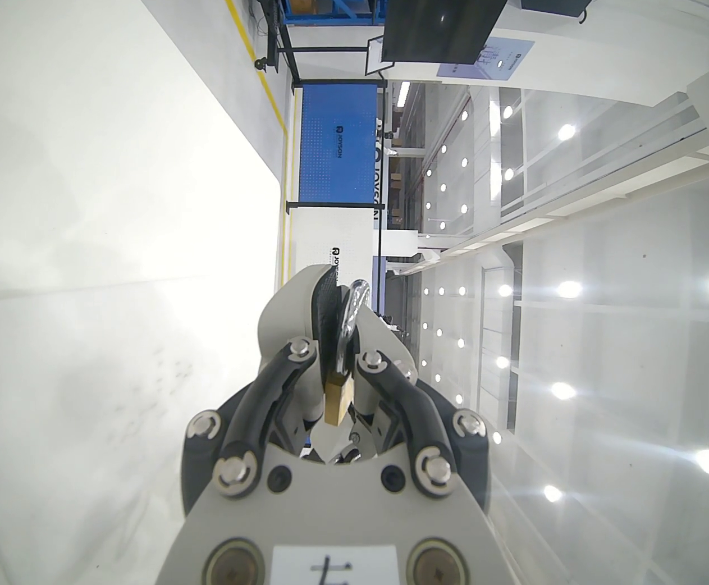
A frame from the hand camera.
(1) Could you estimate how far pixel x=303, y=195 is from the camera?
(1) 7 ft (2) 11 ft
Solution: 2
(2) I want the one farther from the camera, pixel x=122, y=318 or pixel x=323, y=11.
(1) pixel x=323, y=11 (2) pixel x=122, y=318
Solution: 1
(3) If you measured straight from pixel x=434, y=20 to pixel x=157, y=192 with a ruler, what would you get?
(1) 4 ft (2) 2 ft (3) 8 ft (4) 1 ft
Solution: 3
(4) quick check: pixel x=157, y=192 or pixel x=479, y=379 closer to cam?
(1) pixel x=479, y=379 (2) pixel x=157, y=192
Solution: 2
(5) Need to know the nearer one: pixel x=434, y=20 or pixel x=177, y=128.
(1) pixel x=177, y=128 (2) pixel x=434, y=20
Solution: 1
